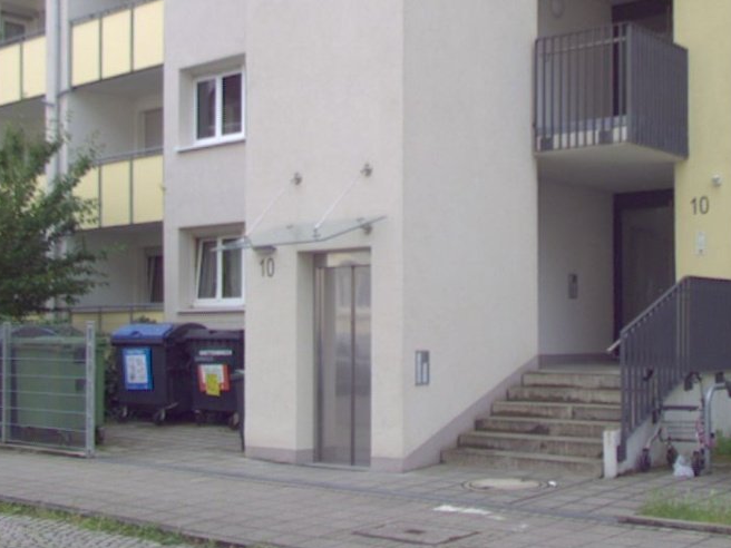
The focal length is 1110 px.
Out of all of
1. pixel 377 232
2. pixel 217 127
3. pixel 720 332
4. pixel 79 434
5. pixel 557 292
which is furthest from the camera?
pixel 217 127

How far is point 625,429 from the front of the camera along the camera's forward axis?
10828mm

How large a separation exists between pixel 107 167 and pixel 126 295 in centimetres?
300

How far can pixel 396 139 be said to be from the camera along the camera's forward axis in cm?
1119

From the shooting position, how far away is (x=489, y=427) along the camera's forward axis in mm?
11814

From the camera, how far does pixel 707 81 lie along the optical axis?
43.6 ft

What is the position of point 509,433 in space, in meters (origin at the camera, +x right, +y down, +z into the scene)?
(1.51, 1.64, 11.62)

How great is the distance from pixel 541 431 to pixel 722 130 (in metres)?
4.36

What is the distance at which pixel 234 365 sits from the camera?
15.0 m

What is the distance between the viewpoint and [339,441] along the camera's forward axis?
11960 mm

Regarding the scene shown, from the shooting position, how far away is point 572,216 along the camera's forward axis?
15.8 m

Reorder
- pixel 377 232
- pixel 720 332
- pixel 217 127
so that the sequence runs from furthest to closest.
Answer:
pixel 217 127
pixel 720 332
pixel 377 232

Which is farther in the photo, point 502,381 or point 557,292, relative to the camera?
point 557,292

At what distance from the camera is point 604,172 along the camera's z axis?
14.2m

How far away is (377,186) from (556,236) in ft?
16.0

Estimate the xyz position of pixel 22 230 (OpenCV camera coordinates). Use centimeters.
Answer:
(-565, -69, 1841)

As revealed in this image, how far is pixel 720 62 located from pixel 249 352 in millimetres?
7071

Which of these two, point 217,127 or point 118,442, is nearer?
point 118,442

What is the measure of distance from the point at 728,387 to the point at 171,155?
465 inches

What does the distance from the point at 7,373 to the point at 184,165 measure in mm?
6569

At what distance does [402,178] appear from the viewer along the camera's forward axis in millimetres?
11145

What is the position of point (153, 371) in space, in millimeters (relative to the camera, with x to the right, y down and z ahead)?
(-3054, 1358, 15941)

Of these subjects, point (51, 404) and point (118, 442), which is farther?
point (118, 442)
